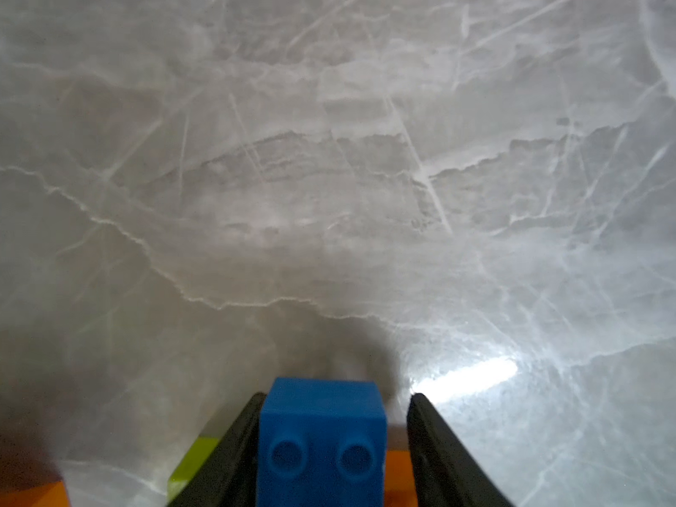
Q1. Is the blue studded plastic brick at (323, 421) further away from the camera than the orange plastic brick at (397, 474)?
A1. no

Q2. Looking at this photo, what's the depth of the spot at pixel (666, 453)? Roughly is fine.
A2. approximately 4 inches

Q3. Where along the depth axis is the spot at pixel (643, 215), counting from the camera? Roughly is fine.
A3. approximately 4 inches

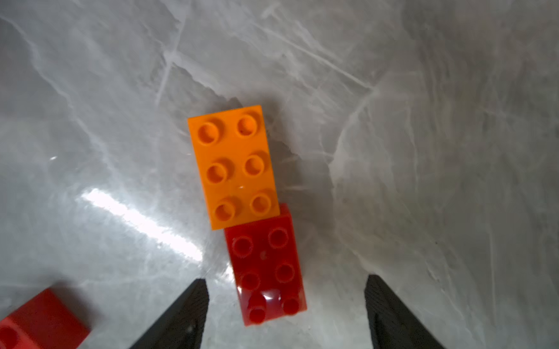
Q4. Is the spot at pixel (197, 10) further away from the camera than the tabletop at (440, 144)?
A4. no

Q5. Looking at this photo, what's the depth of the spot at pixel (335, 81)? Roughly is fine.
A5. approximately 4 inches

Q6. Where along the depth axis is the spot at pixel (433, 79), counting from the camera? Roughly is fine.
A6. approximately 5 inches

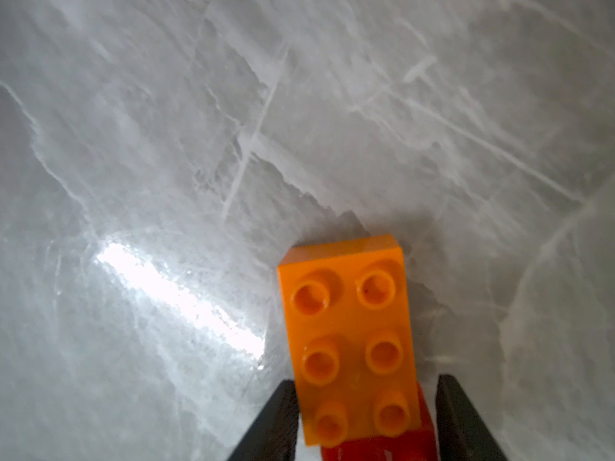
Q7. Looking at this photo, what's the depth of the spot at pixel (549, 178)? Roughly is fine.
A7. approximately 3 inches

Q8. Where along the depth axis is the spot at pixel (437, 162), counting from the camera? Roughly is fine.
A8. approximately 4 inches

